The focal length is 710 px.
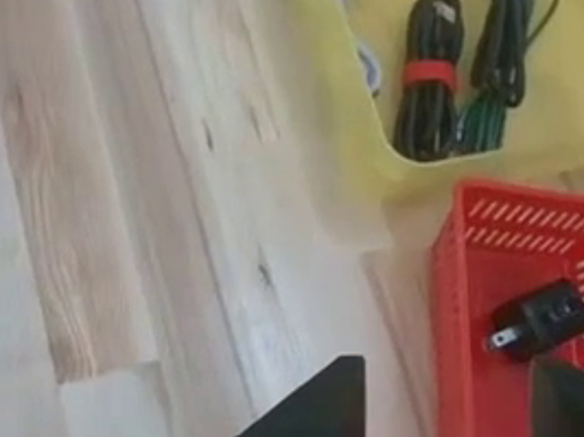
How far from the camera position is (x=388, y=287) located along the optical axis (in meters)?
0.37

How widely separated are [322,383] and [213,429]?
24.8cm

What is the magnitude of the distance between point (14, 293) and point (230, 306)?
0.10m

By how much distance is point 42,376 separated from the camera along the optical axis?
1.045 ft

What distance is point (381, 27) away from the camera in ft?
1.41

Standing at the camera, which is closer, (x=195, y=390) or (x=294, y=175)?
(x=195, y=390)

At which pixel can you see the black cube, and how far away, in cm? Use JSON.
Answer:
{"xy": [532, 320], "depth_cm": 34.8}

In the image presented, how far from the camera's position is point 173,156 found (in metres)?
0.37

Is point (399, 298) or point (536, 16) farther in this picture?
point (536, 16)

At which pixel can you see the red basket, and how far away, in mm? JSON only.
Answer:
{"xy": [578, 335], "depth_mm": 378}

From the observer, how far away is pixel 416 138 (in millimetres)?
385

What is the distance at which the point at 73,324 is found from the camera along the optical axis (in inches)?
12.96

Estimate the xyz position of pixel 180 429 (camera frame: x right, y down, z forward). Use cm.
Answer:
(-4.9, 9.5, 32.2)

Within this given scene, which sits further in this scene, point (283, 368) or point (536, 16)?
point (536, 16)

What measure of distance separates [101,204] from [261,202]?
77 mm

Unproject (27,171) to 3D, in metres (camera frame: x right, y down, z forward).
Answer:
(-0.122, -0.021, 0.351)

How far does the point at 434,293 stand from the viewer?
0.37 metres

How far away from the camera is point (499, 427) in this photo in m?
0.35

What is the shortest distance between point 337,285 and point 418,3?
0.18m
